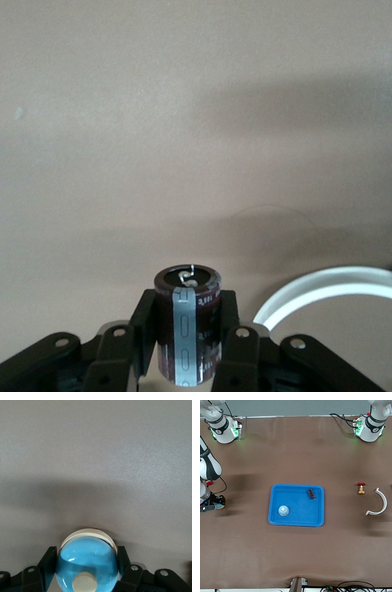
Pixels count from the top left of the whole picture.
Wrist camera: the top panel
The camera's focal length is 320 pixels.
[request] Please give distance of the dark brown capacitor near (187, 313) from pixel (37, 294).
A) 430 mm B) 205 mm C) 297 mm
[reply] B) 205 mm
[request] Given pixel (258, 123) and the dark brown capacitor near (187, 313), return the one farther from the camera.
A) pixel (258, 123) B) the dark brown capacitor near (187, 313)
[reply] A) pixel (258, 123)
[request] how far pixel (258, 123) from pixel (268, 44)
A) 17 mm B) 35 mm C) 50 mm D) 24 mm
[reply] C) 50 mm
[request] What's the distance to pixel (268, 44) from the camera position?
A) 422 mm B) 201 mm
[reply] B) 201 mm
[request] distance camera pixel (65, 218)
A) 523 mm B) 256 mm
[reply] B) 256 mm
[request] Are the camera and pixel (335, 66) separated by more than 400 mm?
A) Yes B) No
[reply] B) No
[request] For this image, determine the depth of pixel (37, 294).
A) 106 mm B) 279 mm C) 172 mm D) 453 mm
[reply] B) 279 mm
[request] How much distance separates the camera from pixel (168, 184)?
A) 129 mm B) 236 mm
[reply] B) 236 mm
